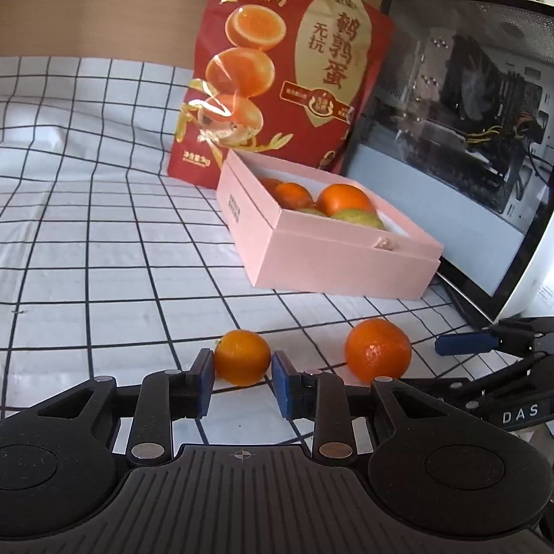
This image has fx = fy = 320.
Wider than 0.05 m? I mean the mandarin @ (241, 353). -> no
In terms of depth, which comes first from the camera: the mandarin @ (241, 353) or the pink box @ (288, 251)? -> It looks like the mandarin is nearer.
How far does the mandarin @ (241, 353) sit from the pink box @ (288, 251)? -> ~11.5 cm
